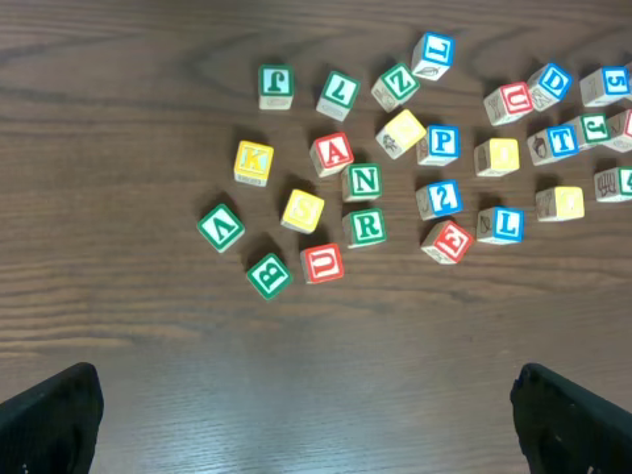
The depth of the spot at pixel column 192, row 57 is 40.7 cm.
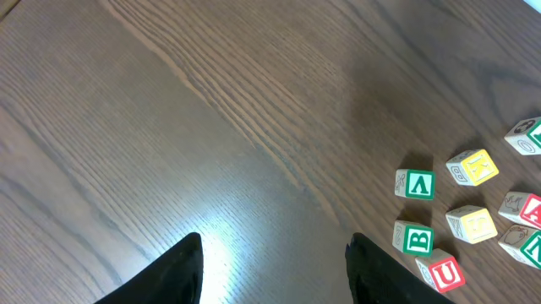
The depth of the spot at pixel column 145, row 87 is 35.3 cm.
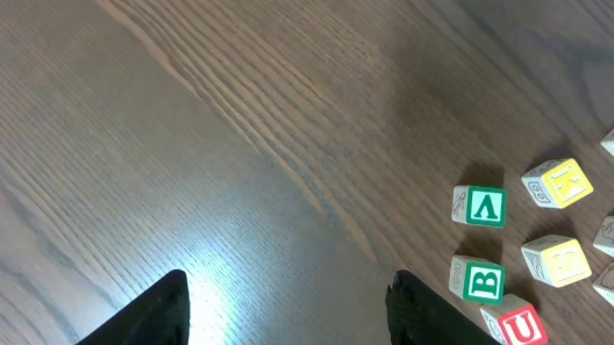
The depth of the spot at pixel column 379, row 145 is 33.9 cm.
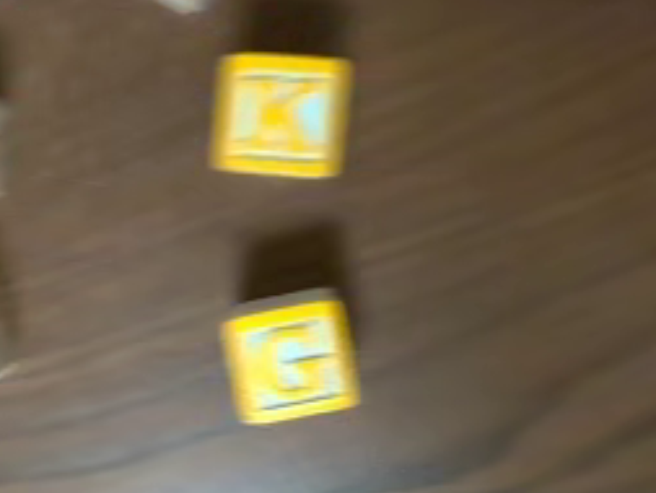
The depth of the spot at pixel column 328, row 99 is 22.5 cm.
